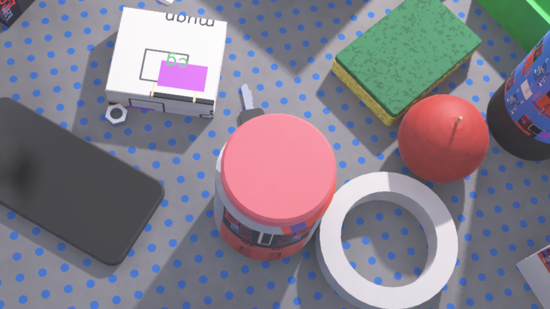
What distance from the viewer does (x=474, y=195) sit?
59.6cm

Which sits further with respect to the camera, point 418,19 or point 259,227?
point 418,19

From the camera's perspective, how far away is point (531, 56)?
54.2 cm

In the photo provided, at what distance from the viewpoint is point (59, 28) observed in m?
0.614

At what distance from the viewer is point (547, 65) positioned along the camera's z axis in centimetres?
51.3

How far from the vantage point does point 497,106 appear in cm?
59.9

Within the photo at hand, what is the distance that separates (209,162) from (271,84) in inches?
3.51

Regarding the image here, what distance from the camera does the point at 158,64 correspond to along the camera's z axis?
1.900ft

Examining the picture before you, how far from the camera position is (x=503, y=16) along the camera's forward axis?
647 mm

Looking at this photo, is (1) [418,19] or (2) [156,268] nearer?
(2) [156,268]

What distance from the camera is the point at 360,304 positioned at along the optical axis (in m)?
0.542

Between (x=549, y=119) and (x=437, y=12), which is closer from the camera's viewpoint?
(x=549, y=119)

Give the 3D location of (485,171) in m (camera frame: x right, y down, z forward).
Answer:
(0.179, 0.015, 0.604)

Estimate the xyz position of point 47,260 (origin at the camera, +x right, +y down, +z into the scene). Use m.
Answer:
(-0.173, 0.081, 0.544)

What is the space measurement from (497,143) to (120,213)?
12.69 inches

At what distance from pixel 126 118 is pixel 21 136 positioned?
0.083 m

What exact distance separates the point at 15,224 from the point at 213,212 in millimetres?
153
